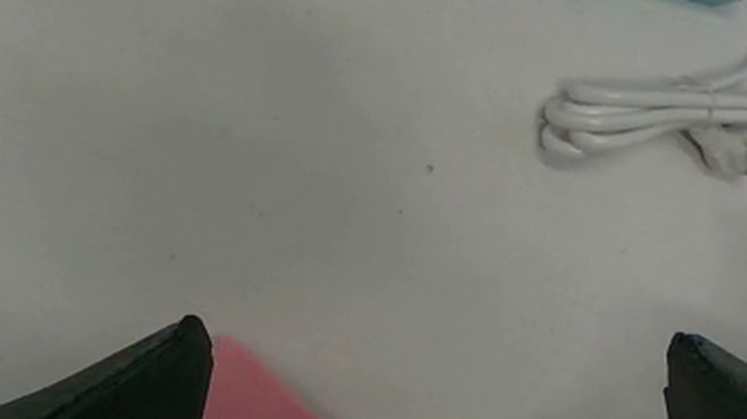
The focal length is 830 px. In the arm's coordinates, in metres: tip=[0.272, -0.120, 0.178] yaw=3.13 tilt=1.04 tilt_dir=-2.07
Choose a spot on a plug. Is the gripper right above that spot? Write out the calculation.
Plug: at (737, 149)
Where the gripper would land: (143, 292)
Gap right in the image ≈ 0.289 m
Gap up in the image ≈ 0.067 m
Image right, in the arm's axes = (cos(yaw), sin(yaw)) = (cos(3.13), sin(3.13)) = (-1.000, 0.012)
Image up, in the arm's axes = (-sin(yaw), cos(yaw)) = (-0.012, -1.000)
Move = gap right × image right + gap up × image up = 0.289 × (-1.000, 0.012) + 0.067 × (-0.012, -1.000) = (-0.290, -0.064) m
New position = tip + move = (0.272, -0.120) + (-0.290, -0.064) = (-0.018, -0.184) m
Distance to move = √((-0.290)² + (-0.064)²) = 0.297 m
Lined up (within 0.02 m)? 0.297 ≥ 0.02, so no
